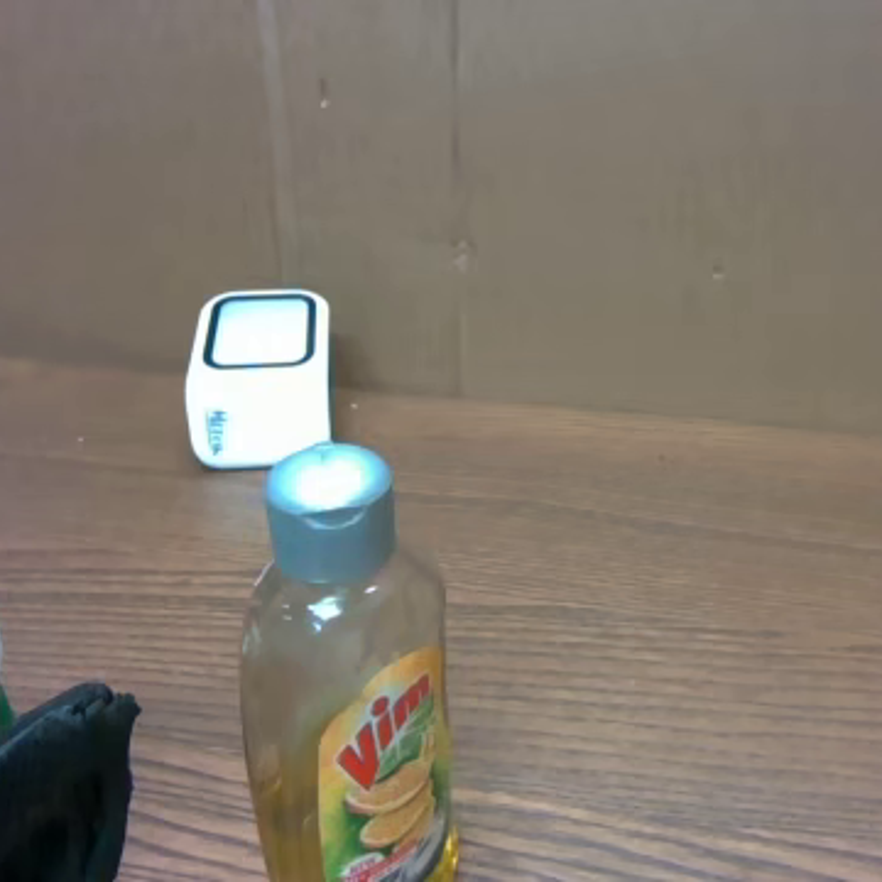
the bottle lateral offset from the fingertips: 5.2 cm to the left
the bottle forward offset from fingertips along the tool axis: 8.6 cm
